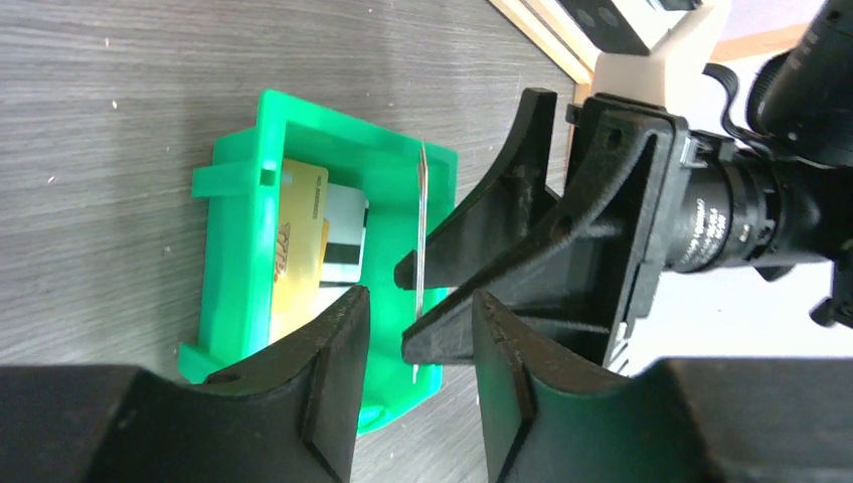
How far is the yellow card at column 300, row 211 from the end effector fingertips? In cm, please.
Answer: 12.4 centimeters
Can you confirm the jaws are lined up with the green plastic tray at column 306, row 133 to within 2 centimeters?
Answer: nope
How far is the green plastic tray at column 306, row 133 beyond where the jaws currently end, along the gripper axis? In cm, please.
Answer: 7.9 centimeters
